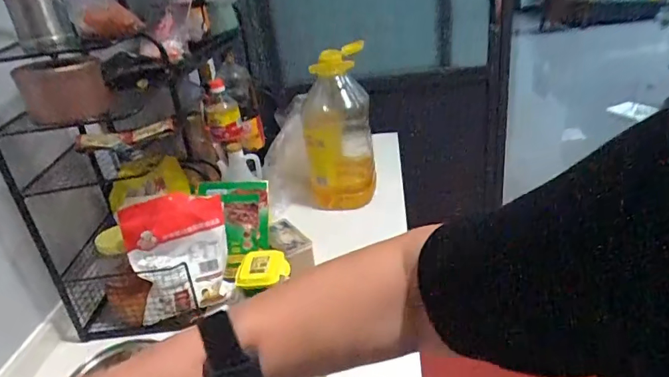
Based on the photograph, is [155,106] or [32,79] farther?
[155,106]

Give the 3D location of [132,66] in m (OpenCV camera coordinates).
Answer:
(-0.420, -0.253, 0.961)

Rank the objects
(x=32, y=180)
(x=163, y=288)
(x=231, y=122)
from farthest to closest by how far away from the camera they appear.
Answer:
(x=231, y=122) → (x=32, y=180) → (x=163, y=288)

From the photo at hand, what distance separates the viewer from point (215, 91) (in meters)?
1.15

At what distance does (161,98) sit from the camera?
97.1cm

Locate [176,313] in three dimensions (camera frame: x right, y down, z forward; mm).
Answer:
(-261, 206, 764)

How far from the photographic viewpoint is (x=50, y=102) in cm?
66.1

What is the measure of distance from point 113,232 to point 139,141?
0.18 metres

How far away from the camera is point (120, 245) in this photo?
73.9 cm

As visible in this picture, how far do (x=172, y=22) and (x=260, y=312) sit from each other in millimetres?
1122

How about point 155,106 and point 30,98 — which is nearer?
point 30,98

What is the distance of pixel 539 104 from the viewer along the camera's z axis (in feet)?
1.84

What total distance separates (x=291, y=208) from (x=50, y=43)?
1.907 ft

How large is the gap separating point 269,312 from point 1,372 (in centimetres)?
63.4

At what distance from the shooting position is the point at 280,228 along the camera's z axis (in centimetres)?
91.2

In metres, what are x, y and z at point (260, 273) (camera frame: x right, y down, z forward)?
(-0.121, 0.138, 0.753)

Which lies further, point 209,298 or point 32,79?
point 209,298

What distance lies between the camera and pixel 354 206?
1.08m

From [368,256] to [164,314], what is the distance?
534 millimetres

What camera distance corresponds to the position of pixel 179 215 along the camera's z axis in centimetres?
77.3

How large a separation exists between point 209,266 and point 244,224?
119 mm

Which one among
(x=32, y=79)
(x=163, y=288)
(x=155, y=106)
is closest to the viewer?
(x=32, y=79)

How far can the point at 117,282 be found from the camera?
0.74 metres
